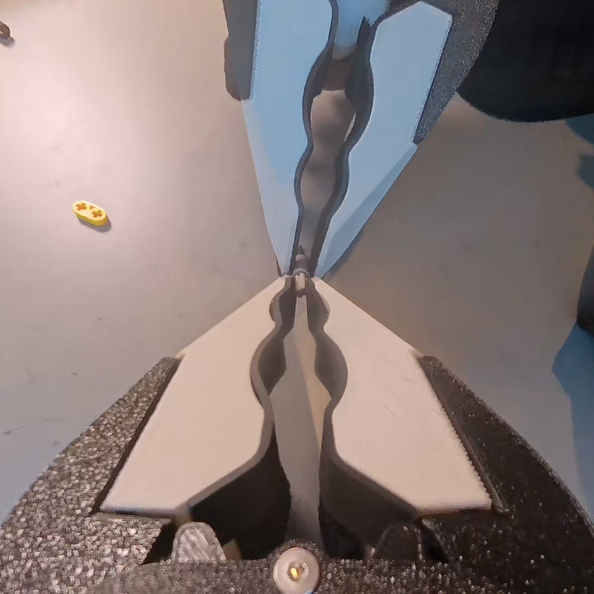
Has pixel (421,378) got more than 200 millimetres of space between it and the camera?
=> No.
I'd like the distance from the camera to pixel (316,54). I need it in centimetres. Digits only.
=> 13.8
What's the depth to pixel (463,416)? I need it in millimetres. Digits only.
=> 78
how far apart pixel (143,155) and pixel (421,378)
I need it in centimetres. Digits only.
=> 18.6
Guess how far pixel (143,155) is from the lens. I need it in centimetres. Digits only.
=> 21.2
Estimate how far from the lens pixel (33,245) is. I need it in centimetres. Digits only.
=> 18.0
